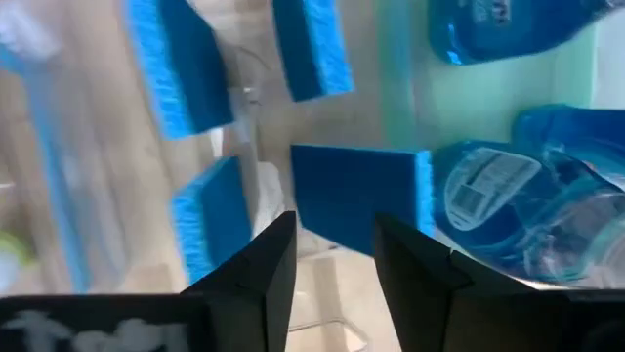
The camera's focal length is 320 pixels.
> Am I right that pixel 597,28 is closer to the camera than pixel 194,32, or not? Reply YES or NO.
NO
> Of the two, pixel 313,81 and pixel 336,198, which is closest to the camera?
pixel 313,81
> At what distance from the camera does pixel 74,49 appear? Report lengths in centimetres.
21.1
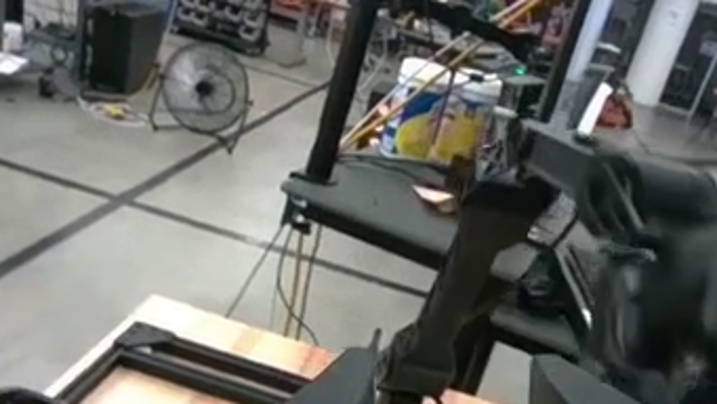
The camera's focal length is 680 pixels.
> Am I right that pixel 305,360 is closer to the camera than pixel 106,97, or not? Reply YES or NO.
YES
> Of the two, pixel 633,274 and pixel 711,91, which is closest to the camera?
pixel 633,274
> At what distance from the camera does pixel 123,81 appear? Report lengths in centimetres.
439.4
